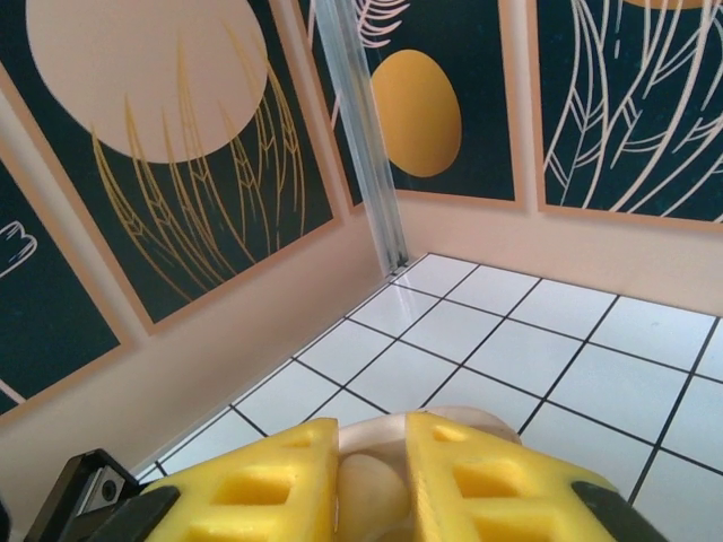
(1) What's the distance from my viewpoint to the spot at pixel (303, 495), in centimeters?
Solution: Estimated at 6.1 cm.
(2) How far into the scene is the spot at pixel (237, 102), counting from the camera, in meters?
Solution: Somewhere near 0.567 m.
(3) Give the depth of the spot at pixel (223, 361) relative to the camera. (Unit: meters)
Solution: 0.623 m from the camera.
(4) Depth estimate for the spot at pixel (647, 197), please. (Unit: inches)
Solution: The camera is 18.7 in from the spot at pixel (647, 197).
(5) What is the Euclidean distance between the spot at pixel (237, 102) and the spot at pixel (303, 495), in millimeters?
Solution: Close to 584 mm.
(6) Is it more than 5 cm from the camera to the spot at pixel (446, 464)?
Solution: yes
